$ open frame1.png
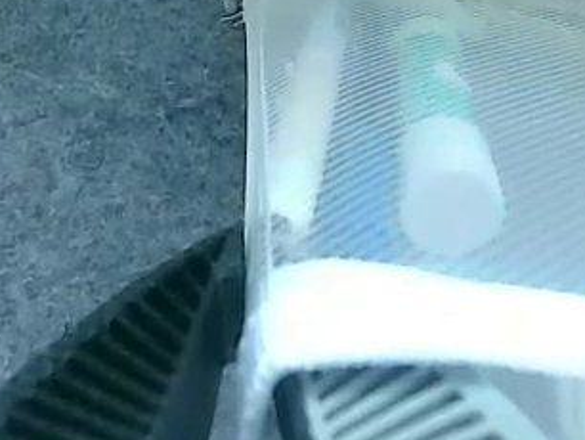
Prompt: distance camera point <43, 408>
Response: Estimated at 9.1 cm.

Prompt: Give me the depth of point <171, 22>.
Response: Depth: 26.1 cm.

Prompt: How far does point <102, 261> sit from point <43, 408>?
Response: Best guess: 17.5 cm.

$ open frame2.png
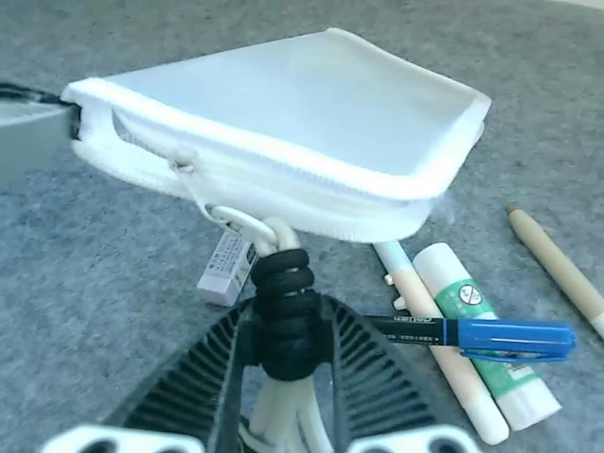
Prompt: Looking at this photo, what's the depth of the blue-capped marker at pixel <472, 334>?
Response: Its depth is about 16.3 cm.

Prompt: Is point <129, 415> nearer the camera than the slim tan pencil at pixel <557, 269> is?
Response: Yes

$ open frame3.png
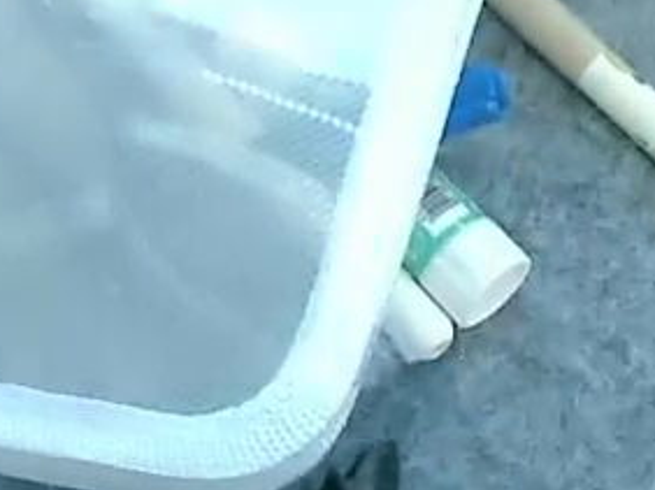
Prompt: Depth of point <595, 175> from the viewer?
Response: Depth: 22.2 cm.

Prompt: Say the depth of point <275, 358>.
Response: I'd estimate 21.2 cm.

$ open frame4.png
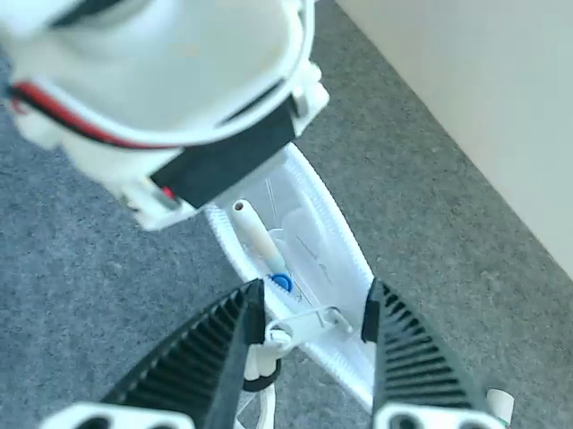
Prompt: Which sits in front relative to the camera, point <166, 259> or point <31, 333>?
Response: Point <31, 333> is nearer the lens.

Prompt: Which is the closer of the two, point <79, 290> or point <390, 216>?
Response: Point <79, 290>, by the look of it.

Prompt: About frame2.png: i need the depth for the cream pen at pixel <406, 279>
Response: The camera is 19.7 cm from the cream pen at pixel <406, 279>.

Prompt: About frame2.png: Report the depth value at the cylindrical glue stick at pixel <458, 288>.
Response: Looks like 18.5 cm.

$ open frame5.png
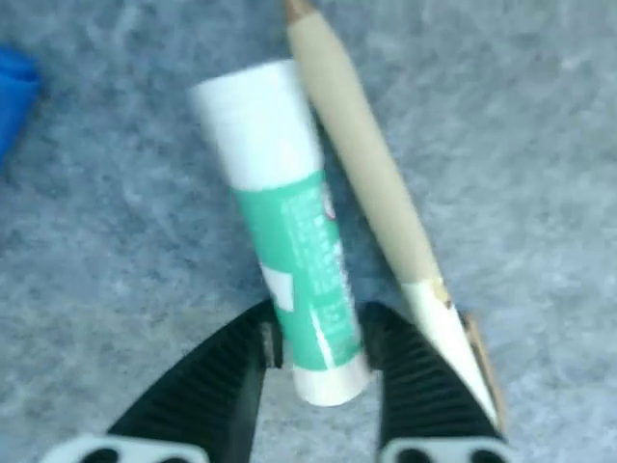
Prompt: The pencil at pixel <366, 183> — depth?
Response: The camera is 9.9 cm from the pencil at pixel <366, 183>.

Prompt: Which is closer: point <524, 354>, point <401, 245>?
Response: Looks like point <401, 245>.

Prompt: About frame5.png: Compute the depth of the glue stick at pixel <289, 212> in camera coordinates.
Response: 8.9 cm or so.

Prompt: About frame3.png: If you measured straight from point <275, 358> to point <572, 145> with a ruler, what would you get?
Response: It comes to 7.9 cm.

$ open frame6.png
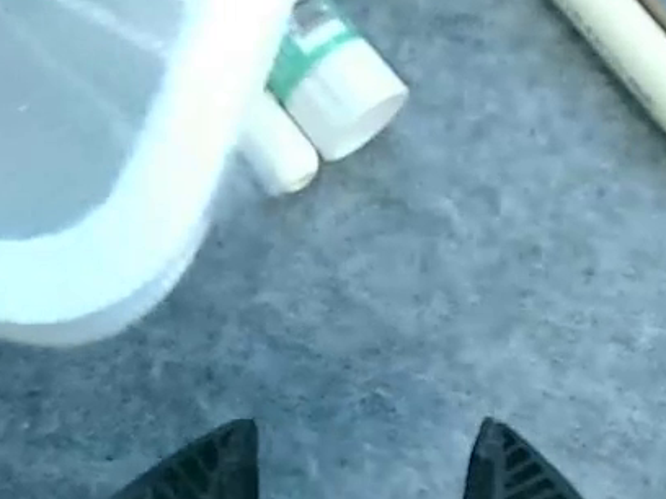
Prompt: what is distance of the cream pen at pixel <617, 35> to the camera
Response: Estimated at 14.6 cm.

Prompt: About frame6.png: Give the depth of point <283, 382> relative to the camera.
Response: The camera is 13.4 cm from point <283, 382>.

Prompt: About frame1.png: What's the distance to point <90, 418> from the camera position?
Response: About 9.2 cm from the camera.

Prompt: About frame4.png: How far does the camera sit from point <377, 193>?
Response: Maybe 40.7 cm.

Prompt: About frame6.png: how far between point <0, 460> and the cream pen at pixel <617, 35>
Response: Somewhere around 13.9 cm.

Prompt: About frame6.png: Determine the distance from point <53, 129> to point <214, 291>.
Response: About 4.3 cm apart.

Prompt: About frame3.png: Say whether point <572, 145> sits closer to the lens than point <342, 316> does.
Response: No

